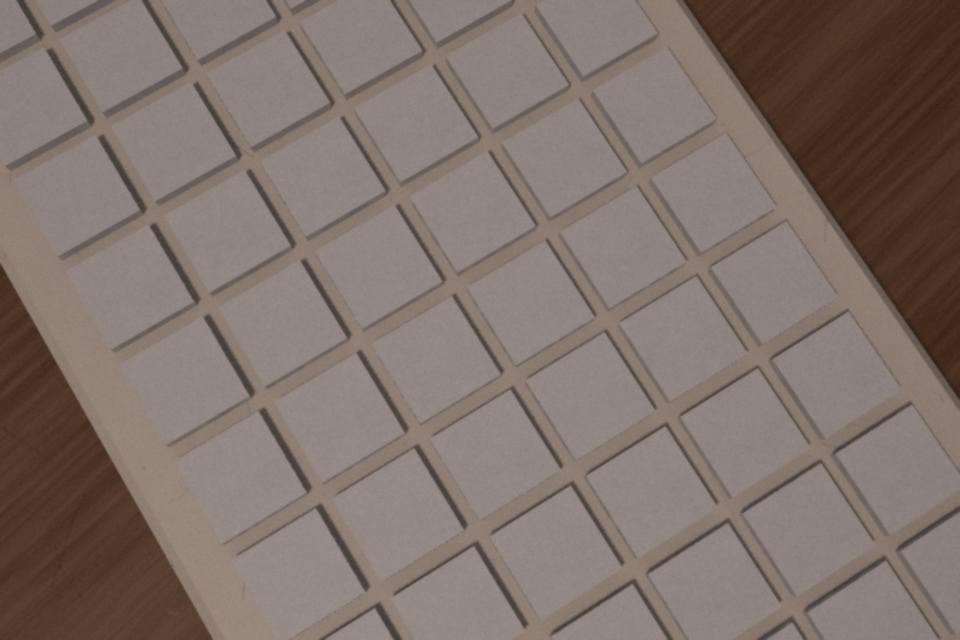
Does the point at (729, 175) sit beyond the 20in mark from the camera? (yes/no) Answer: no
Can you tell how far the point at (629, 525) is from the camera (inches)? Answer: approximately 8.7in
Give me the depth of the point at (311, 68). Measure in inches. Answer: approximately 9.4in
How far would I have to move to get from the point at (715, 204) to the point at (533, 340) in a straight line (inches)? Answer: approximately 1.6in
